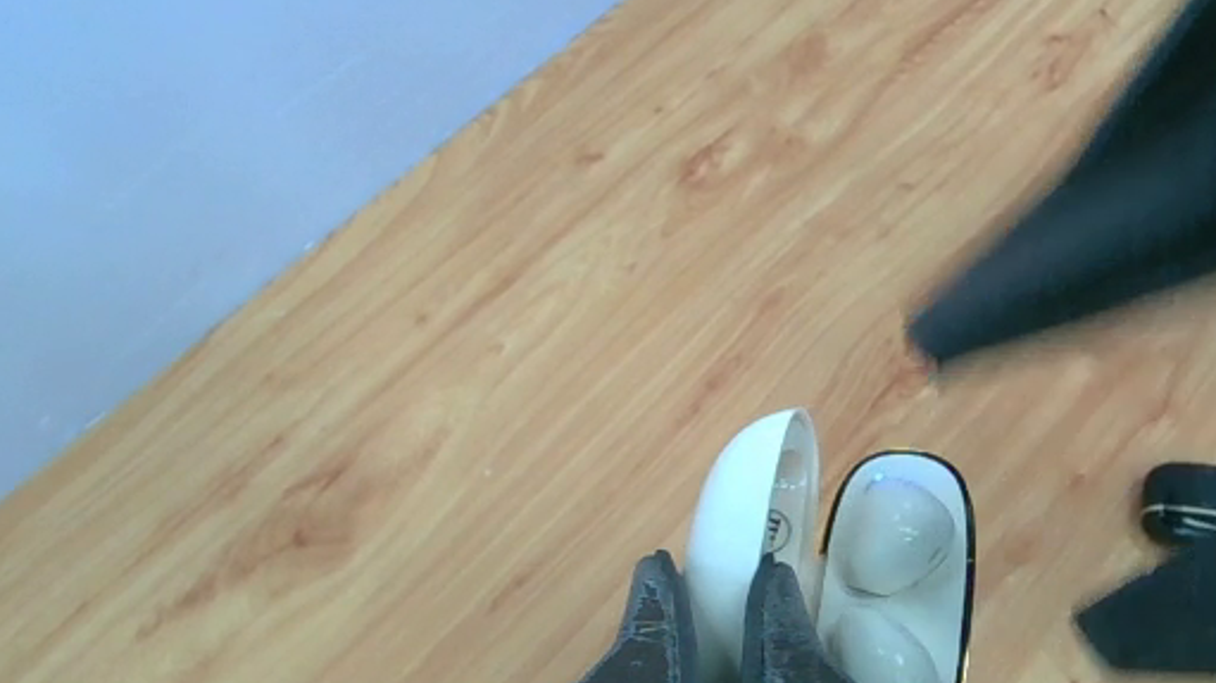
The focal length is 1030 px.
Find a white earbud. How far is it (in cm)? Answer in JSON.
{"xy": [905, 529], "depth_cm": 15.1}
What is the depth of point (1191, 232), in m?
0.10
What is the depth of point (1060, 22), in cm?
67.1
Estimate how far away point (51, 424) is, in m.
0.56
